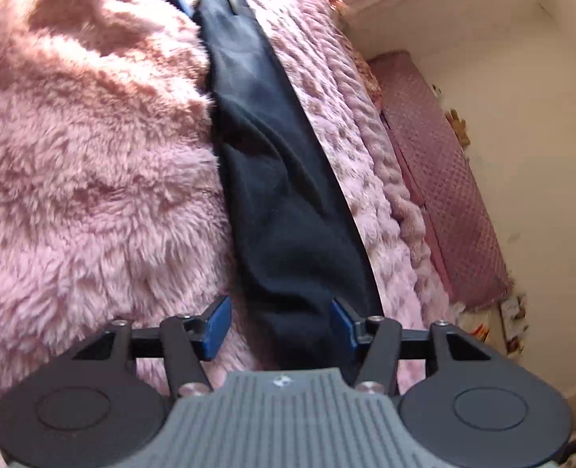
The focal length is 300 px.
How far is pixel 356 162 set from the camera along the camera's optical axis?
592mm

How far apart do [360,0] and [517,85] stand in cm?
145.1

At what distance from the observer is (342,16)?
58.95 inches

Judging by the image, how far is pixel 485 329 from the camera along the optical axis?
150.7 centimetres

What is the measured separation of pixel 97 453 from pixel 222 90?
26.7cm

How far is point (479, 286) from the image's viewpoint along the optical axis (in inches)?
64.57

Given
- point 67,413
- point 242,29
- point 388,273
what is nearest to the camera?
point 67,413

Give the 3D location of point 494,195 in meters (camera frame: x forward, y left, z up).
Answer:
(1.834, -1.533, 0.282)

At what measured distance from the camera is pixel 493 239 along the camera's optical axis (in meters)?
1.69

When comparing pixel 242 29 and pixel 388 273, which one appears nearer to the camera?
pixel 242 29

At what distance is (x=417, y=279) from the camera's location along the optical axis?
0.73 m

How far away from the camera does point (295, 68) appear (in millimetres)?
475

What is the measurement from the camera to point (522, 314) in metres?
1.59

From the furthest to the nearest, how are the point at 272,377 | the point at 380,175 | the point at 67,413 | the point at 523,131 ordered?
the point at 523,131, the point at 380,175, the point at 272,377, the point at 67,413

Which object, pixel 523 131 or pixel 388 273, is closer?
pixel 388 273

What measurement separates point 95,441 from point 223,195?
17.8 cm

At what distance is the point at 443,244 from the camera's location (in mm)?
1746

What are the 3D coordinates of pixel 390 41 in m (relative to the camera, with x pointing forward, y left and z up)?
(1.829, -0.780, 1.448)

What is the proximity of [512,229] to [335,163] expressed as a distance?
2.05 meters

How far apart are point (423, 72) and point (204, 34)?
2469 millimetres

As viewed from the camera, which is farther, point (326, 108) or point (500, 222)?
point (500, 222)

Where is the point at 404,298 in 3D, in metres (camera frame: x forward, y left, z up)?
(0.543, -0.226, -0.126)

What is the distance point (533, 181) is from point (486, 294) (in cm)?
94.9
